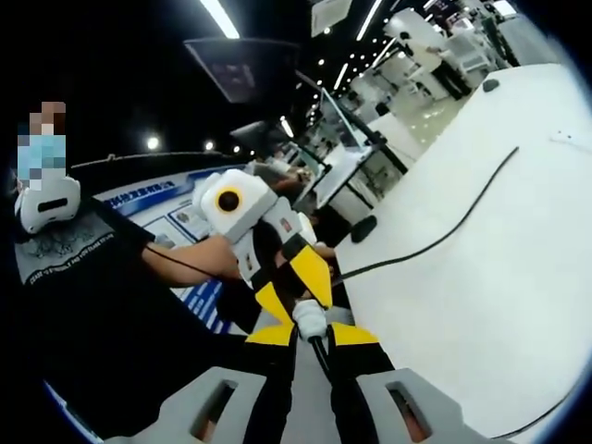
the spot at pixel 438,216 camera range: 34 centimeters.
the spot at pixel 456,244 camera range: 26 centimeters.
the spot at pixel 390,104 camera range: 402 centimeters.
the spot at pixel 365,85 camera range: 414 centimeters.
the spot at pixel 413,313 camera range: 25 centimeters.
